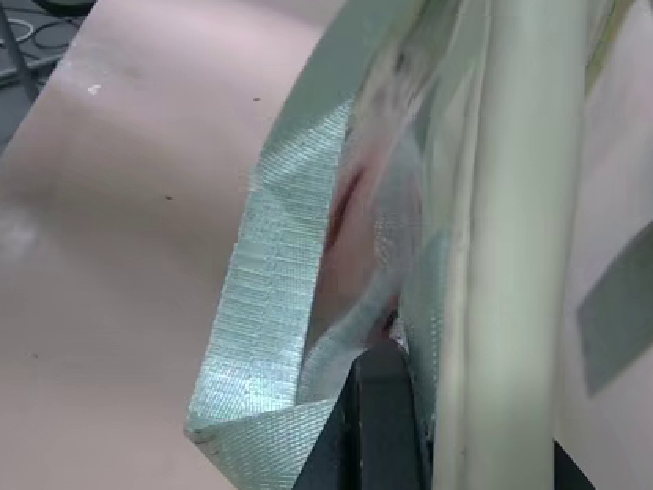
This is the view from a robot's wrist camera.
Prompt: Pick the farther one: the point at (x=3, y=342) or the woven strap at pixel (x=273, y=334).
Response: the point at (x=3, y=342)

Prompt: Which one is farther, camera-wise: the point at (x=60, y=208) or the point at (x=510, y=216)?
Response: the point at (x=60, y=208)

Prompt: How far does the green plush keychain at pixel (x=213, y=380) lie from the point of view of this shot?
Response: I'd need a view that shows the green plush keychain, and this one doesn't.

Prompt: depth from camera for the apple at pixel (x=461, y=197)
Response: I don't see an apple.

